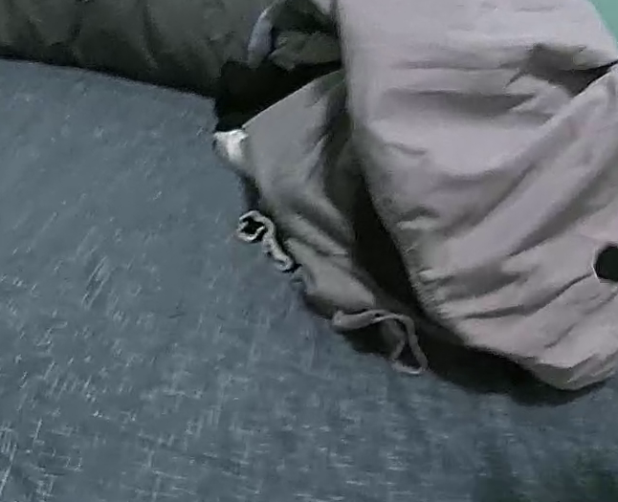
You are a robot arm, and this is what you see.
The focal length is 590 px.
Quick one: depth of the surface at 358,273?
about 0.424 meters
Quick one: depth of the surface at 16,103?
about 0.527 meters
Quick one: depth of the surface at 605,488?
about 0.382 meters
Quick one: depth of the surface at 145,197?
about 0.462 meters
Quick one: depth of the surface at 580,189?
about 0.383 meters
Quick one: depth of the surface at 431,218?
about 0.379 meters
